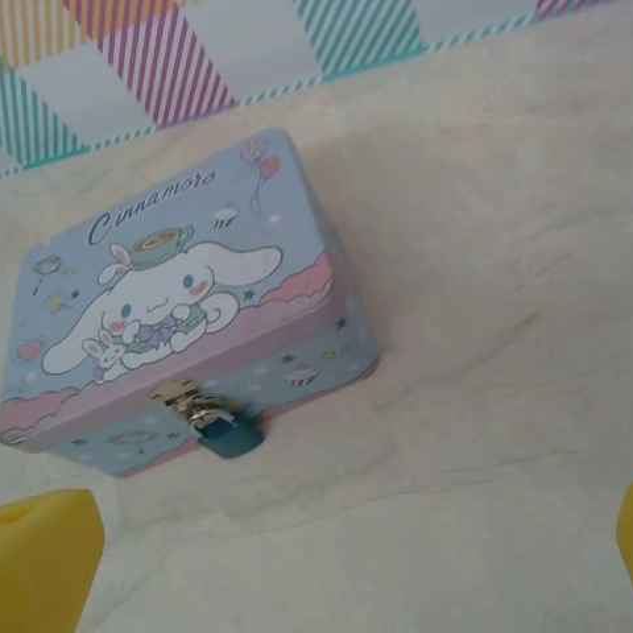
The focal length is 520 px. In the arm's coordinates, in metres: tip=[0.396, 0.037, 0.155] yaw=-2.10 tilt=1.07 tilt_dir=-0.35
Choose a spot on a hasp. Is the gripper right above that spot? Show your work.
Hasp: at (178, 396)
Where the gripper would land: (468, 593)
Offset right in the image ≈ -0.111 m
Offset up in the image ≈ 0.077 m
Image right, in the arm's axes = (cos(yaw), sin(yaw)) = (cos(-2.10), sin(-2.10)) = (-0.505, -0.863)
Image up, in the arm's axes = (-sin(yaw), cos(yaw)) = (0.863, -0.505)
Move = offset right * image right + offset up * image up = -0.111 * (-0.505, -0.863) + 0.077 * (0.863, -0.505) = (0.123, 0.057) m
Goal = tip + move = (0.396, 0.037) + (0.123, 0.057) = (0.519, 0.094) m
Length of the move = sqrt(0.123^2 + 0.057^2) = 0.136 m
Lined up (within 0.02 m)? 0.136 >= 0.02, so no
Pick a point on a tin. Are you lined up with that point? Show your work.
Tin: at (185, 356)
Where the gripper would land: (468, 593)
Offset right in the image ≈ -0.098 m
Offset up in the image ≈ 0.087 m
Image right, in the arm's axes = (cos(yaw), sin(yaw)) = (cos(-2.10), sin(-2.10)) = (-0.505, -0.863)
Image up, in the arm's axes = (-sin(yaw), cos(yaw)) = (0.863, -0.505)
Move = offset right * image right + offset up * image up = -0.098 * (-0.505, -0.863) + 0.087 * (0.863, -0.505) = (0.125, 0.041) m
Goal = tip + move = (0.396, 0.037) + (0.125, 0.041) = (0.521, 0.078) m
Length of the move = sqrt(0.125^2 + 0.041^2) = 0.132 m
Lined up (within 0.02 m)? 0.132 >= 0.02, so no
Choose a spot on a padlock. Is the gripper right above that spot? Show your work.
Padlock: at (232, 435)
Where the gripper would land: (468, 593)
Offset right in the image ≈ -0.104 m
Offset up in the image ≈ 0.073 m
Image right, in the arm's axes = (cos(yaw), sin(yaw)) = (cos(-2.10), sin(-2.10)) = (-0.505, -0.863)
Image up, in the arm's axes = (-sin(yaw), cos(yaw)) = (0.863, -0.505)
Move = offset right * image right + offset up * image up = -0.104 * (-0.505, -0.863) + 0.073 * (0.863, -0.505) = (0.116, 0.053) m
Goal = tip + move = (0.396, 0.037) + (0.116, 0.053) = (0.512, 0.090) m
Length of the move = sqrt(0.116^2 + 0.053^2) = 0.128 m
Lined up (within 0.02 m)? 0.128 >= 0.02, so no
